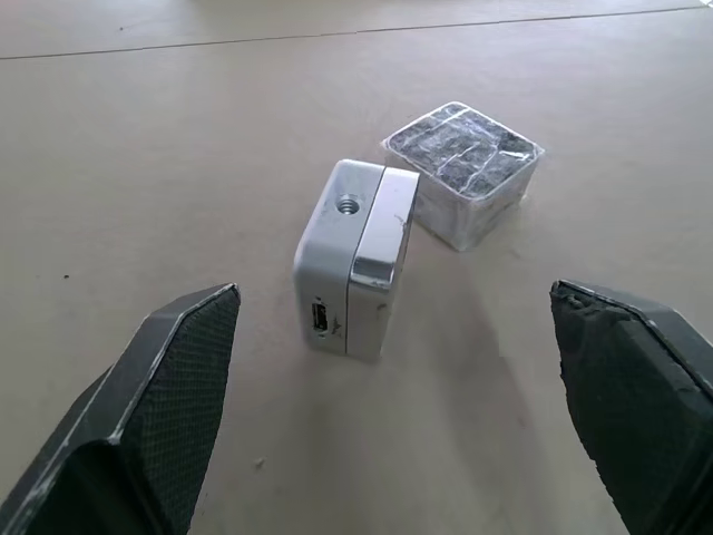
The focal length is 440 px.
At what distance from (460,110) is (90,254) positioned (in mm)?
143

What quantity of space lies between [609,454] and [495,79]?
20.8cm

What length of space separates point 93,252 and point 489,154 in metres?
0.140

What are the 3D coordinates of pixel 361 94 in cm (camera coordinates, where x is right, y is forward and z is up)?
(0.6, 22.0, 8.7)

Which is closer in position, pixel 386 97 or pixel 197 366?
pixel 197 366

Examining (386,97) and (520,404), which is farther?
(386,97)

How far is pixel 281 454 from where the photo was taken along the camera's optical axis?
4.23 inches

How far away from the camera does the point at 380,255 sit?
0.106 m

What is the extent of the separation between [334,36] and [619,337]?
0.248 metres

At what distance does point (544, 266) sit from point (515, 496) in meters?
0.076

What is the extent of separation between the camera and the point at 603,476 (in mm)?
77

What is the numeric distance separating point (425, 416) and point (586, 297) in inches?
2.04

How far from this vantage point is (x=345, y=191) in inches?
4.77

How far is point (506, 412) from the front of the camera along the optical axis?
116mm

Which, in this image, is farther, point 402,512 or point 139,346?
point 402,512

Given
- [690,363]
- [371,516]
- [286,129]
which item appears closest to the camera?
[690,363]

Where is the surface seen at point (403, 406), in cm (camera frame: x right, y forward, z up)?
(1.4, 11.8, -3.7)

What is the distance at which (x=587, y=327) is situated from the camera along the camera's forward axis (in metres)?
0.083

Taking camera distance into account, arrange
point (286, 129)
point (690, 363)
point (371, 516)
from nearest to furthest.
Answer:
point (690, 363) < point (371, 516) < point (286, 129)

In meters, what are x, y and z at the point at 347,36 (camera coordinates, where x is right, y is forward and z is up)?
(-0.002, 0.262, 0.139)

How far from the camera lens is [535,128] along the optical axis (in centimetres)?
20.1

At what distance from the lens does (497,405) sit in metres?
0.117

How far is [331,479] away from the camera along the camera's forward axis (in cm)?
10.5
